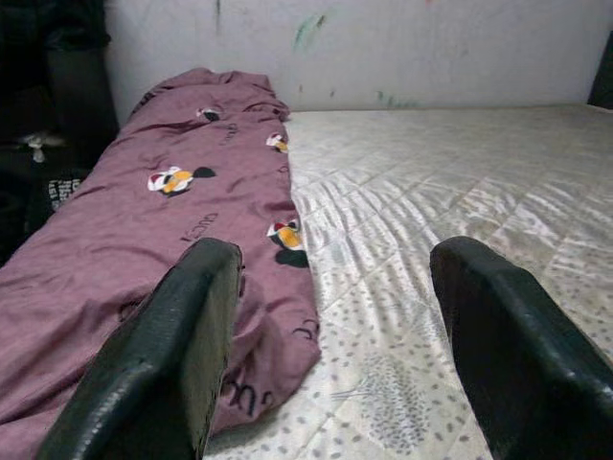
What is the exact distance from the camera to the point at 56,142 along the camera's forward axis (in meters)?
1.07

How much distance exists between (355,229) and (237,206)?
0.691 feet

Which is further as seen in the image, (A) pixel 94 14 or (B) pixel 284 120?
(B) pixel 284 120

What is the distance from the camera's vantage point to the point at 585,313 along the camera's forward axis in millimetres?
475

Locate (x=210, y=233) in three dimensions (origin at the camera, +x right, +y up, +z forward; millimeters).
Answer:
(-151, -13, 608)

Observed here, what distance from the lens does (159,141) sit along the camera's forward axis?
999mm

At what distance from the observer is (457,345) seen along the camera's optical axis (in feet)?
0.29

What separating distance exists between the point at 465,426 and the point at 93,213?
0.65 metres

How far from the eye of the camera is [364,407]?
0.36 metres

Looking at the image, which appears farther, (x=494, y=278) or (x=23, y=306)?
(x=23, y=306)

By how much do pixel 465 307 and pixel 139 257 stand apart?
54.2 centimetres

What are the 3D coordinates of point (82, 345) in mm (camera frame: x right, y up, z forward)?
(-202, -109, 350)

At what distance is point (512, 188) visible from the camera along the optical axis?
816 mm

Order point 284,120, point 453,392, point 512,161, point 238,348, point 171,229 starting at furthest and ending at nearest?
point 284,120 > point 512,161 > point 171,229 > point 453,392 > point 238,348

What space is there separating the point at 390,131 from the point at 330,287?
79.9cm

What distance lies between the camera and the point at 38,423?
304 millimetres

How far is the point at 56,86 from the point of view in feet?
3.29
